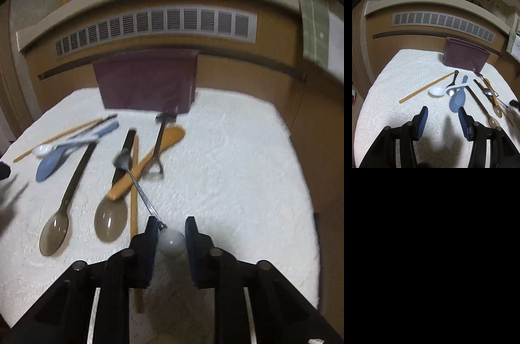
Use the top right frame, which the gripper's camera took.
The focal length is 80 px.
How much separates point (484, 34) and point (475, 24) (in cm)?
8.5

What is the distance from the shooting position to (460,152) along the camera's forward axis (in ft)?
0.326

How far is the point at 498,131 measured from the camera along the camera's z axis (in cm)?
5.2

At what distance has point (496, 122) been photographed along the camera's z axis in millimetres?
137

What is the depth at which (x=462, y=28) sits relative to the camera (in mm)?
322

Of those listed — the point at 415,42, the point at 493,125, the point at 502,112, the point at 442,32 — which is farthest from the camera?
the point at 415,42

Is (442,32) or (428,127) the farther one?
(442,32)

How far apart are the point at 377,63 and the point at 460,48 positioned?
1.689ft

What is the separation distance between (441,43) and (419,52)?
12.6cm

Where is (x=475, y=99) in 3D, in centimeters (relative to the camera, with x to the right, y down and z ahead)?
(11.0, 4.2, 20.0)

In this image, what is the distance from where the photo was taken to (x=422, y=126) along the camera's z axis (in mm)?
85

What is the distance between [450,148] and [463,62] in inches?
11.47

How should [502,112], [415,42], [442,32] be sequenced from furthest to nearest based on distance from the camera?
[415,42]
[442,32]
[502,112]

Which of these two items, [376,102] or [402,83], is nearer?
[376,102]

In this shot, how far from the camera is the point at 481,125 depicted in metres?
0.067

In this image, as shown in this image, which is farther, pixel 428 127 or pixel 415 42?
pixel 415 42

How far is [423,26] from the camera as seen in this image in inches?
12.42

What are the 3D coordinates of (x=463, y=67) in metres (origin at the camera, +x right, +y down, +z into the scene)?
(0.115, -0.071, 0.312)

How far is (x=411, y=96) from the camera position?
0.586ft

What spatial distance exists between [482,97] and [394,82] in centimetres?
26.4

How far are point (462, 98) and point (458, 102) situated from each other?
1.5 centimetres

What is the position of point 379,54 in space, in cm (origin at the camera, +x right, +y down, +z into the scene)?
(-36.4, -18.9, 38.3)

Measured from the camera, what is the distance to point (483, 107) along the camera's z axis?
17.6 cm
